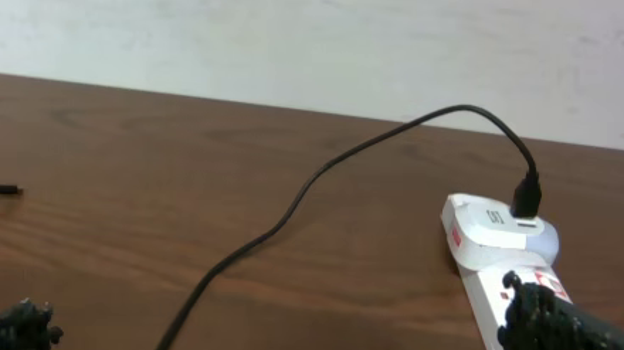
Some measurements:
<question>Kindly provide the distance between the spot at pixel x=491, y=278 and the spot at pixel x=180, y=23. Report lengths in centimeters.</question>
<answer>46</answer>
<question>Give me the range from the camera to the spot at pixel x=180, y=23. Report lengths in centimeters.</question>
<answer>57</answer>
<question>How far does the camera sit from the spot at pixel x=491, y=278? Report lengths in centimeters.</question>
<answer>33</answer>
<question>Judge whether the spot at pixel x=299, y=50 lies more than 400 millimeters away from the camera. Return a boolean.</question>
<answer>True</answer>
